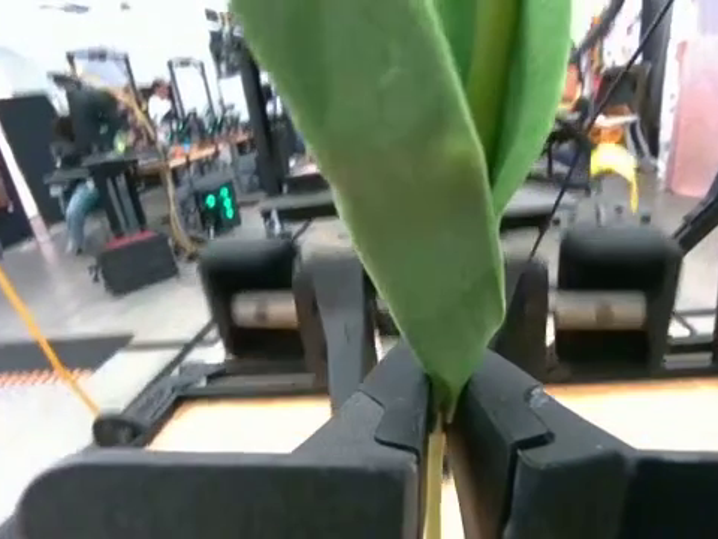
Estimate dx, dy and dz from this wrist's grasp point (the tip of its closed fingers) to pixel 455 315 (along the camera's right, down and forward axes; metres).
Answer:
(-0.002, -0.013, -0.032)

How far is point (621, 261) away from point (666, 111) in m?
4.585

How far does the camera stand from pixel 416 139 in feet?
0.208

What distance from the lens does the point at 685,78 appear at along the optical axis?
3.509 metres

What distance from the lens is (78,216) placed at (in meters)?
4.126

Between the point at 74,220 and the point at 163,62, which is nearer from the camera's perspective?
the point at 74,220

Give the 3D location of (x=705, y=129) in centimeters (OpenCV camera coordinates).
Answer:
(252.4, -102.0, 334.8)

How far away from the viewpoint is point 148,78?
5059mm

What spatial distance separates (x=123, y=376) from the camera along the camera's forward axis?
101.34 inches

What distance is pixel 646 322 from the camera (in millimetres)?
173

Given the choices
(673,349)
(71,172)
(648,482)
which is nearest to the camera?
(648,482)

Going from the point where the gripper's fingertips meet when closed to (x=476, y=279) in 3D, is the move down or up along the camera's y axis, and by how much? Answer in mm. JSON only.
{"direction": "up", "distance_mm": 19}

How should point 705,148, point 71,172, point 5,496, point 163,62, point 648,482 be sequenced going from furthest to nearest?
point 163,62
point 71,172
point 705,148
point 5,496
point 648,482

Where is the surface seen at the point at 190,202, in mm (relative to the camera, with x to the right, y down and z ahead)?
(-1595, -633, 4740)

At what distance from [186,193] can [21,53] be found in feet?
6.582

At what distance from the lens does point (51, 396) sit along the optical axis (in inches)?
98.99

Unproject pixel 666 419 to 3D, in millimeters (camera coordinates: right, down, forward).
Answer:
(337, 165, 504)

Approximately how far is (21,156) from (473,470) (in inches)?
235.08

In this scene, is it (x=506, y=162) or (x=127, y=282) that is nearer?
(x=506, y=162)

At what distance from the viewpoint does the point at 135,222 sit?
4.071m

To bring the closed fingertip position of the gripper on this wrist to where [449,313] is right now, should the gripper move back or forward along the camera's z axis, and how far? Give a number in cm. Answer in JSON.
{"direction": "back", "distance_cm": 3.2}

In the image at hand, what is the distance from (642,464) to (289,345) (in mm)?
200

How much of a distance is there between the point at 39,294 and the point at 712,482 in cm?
476.8

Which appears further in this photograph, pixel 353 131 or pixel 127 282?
pixel 127 282

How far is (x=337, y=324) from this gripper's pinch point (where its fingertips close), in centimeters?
6.8

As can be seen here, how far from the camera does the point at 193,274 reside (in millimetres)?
3887

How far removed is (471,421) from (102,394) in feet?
9.036
